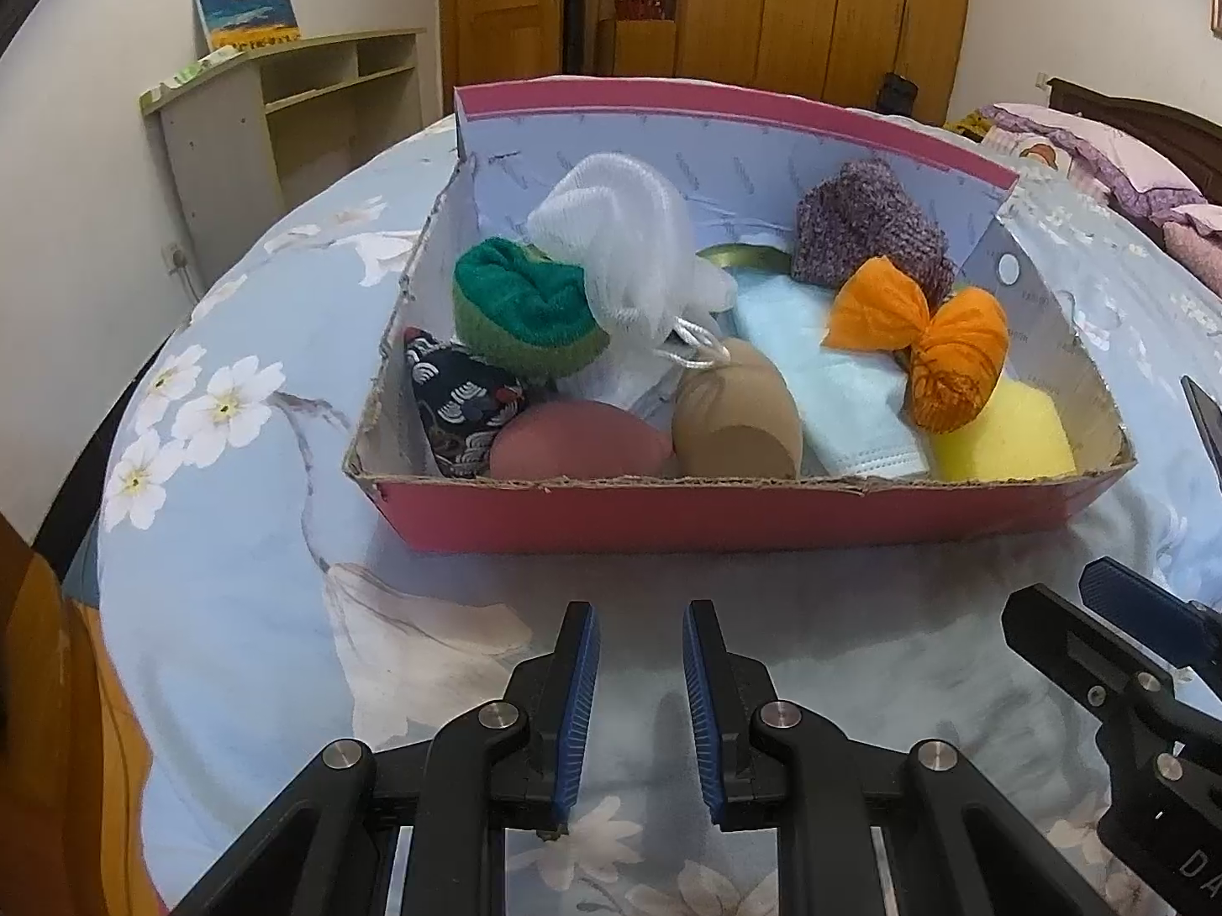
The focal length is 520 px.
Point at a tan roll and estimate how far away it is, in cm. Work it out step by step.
Location: (737, 429)
Edge pixels: (674, 407), (797, 409)
Span in the image = √((797 - 674)² + (409 - 407)²) = 123 px
Physical span ≈ 3.7 cm
Depth = focal length · physical span / span in the image = 520 · 3.7 / 123 = 15.6 cm
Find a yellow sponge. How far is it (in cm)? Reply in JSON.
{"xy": [1006, 437], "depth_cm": 16.5}
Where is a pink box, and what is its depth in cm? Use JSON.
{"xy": [729, 517], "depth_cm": 13.7}
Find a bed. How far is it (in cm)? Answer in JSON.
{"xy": [224, 559], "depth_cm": 13.9}
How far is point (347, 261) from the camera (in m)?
0.227
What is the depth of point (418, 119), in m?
1.553
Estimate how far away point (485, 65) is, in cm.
230.8
